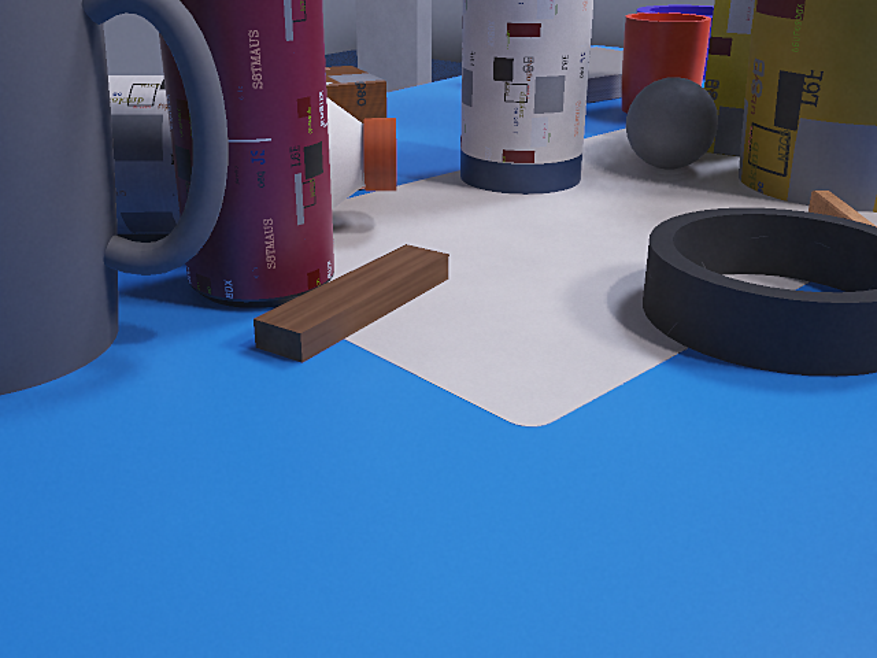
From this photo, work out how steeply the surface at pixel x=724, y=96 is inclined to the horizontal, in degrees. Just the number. 90
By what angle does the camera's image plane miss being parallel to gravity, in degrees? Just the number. 25
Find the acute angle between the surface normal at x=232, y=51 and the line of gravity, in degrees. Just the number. 90
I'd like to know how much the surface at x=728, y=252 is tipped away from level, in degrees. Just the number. 90
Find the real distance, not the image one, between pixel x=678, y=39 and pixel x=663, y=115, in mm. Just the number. 148
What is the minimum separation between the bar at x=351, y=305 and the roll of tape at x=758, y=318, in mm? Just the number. 72
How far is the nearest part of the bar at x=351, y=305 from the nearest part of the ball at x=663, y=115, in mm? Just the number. 178
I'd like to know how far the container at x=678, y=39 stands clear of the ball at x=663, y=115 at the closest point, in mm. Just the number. 101
